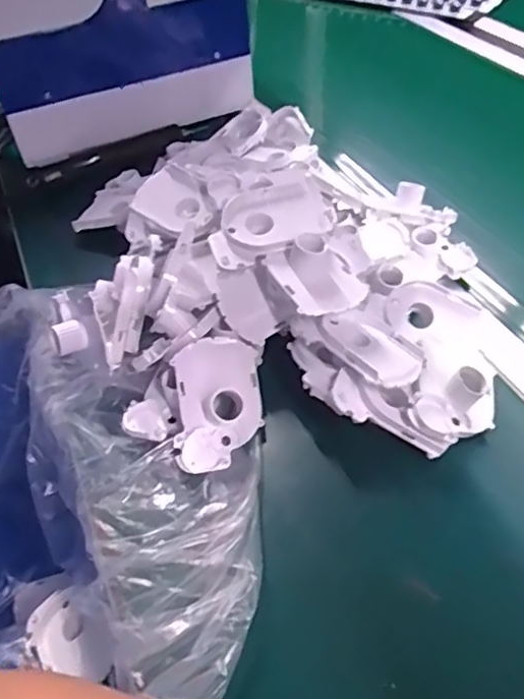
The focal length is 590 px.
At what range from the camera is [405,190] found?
0.599 m

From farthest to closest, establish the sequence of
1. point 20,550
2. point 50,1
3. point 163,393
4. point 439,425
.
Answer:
point 20,550 > point 50,1 > point 163,393 > point 439,425

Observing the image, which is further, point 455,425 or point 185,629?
point 455,425

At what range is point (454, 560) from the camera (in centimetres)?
40.4

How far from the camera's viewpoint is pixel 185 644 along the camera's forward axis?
1.221ft

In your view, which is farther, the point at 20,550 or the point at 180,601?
the point at 20,550

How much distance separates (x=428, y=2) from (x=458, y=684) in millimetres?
1081

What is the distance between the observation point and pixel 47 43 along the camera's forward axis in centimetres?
61.7

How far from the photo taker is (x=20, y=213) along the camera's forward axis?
72.9 cm

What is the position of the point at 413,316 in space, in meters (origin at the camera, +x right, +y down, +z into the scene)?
(0.140, -0.030, 0.543)

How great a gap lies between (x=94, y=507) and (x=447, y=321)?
327mm

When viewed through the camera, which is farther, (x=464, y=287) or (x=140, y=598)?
(x=464, y=287)

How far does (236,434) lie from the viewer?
1.505 feet

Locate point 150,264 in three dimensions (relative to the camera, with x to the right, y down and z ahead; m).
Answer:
(-0.096, -0.074, 0.502)

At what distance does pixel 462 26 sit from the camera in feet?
3.288

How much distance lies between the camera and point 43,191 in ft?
2.291

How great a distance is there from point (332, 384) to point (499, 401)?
0.138 metres

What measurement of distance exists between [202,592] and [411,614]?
13.4 cm

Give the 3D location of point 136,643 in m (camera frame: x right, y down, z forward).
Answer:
(-0.077, 0.181, 0.376)

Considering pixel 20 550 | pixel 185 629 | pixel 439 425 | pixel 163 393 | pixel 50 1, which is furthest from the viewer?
pixel 20 550

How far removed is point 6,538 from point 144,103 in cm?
57.5

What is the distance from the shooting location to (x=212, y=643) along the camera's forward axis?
1.200ft

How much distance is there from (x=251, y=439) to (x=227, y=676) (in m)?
0.168
